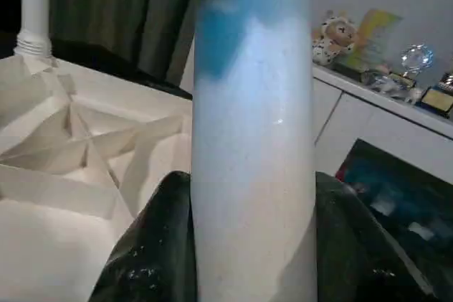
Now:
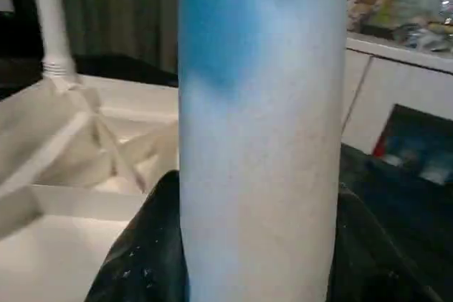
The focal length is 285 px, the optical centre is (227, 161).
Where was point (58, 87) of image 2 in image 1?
[32, 67]
